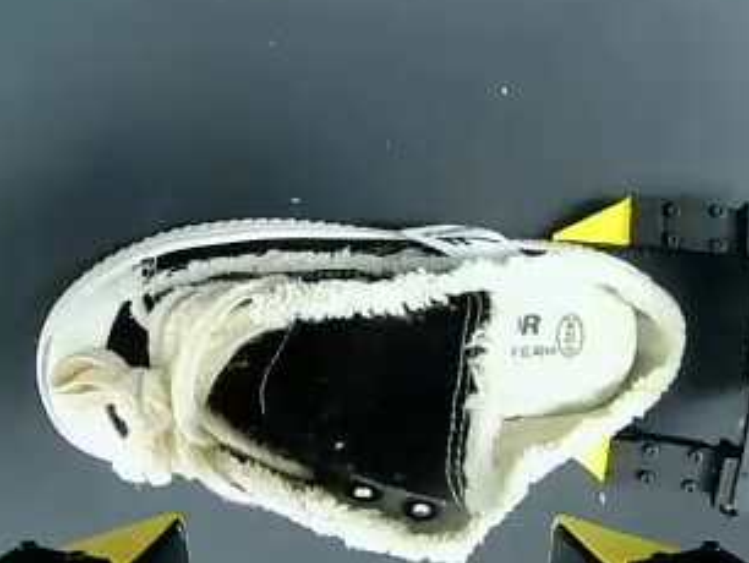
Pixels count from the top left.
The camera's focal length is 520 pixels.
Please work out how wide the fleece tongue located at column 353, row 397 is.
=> 4.6 cm
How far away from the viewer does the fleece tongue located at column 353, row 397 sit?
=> 13.5 cm
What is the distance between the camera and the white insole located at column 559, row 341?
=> 19.8 cm
